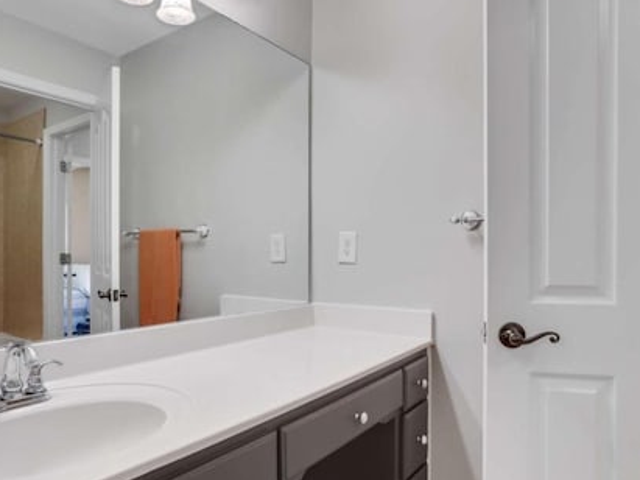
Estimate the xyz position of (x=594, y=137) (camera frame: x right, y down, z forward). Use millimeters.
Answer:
(651, -242, 1126)

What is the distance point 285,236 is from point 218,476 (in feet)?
3.91

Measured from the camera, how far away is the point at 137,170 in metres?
1.30

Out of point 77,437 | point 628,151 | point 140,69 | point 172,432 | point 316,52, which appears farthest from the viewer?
point 316,52

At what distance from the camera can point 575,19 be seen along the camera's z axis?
3.75 feet

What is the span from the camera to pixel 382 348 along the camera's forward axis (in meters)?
1.47

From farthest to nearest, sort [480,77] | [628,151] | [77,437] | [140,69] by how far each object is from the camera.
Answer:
[480,77]
[140,69]
[628,151]
[77,437]

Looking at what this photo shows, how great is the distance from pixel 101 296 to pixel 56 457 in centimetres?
45

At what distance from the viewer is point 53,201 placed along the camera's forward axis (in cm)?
108

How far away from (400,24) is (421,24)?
0.27 feet

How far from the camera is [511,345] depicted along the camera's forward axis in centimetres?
115

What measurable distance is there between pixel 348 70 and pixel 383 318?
1.01m

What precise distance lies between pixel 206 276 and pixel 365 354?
1.99 ft

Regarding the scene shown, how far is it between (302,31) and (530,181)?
1229 mm

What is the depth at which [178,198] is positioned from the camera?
4.71 ft

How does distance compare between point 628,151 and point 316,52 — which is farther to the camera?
point 316,52

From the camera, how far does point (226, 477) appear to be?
75 cm

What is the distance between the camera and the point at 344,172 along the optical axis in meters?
1.86

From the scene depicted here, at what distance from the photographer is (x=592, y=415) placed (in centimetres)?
112

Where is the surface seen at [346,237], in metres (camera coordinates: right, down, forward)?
(0.10, -0.01, 1.84)

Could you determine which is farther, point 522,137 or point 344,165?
point 344,165

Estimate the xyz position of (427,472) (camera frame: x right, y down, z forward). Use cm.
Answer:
(39, 85, 161)

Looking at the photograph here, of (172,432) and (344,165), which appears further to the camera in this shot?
(344,165)
